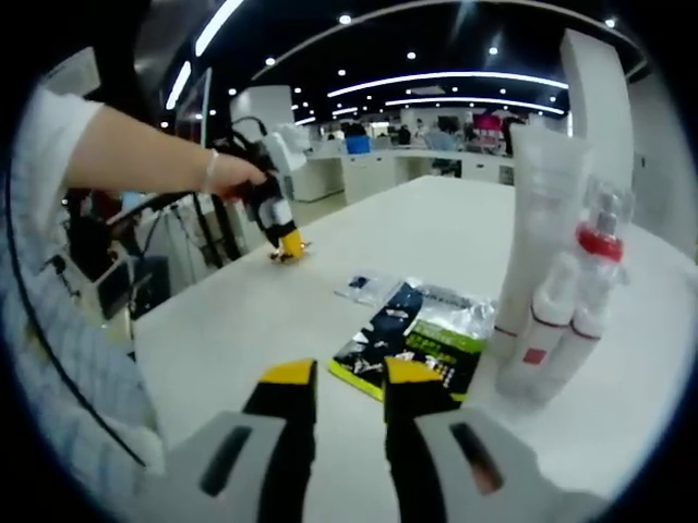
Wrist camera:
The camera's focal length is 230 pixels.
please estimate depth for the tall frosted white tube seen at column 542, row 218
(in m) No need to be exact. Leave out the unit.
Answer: 0.10
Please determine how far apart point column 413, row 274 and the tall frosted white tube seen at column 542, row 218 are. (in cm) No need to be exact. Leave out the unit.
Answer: 21
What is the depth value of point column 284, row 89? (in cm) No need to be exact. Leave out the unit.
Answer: 356
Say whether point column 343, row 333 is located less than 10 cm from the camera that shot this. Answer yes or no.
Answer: no
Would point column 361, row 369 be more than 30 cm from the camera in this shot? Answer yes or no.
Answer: no
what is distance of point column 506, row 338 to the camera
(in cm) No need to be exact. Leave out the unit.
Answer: 15
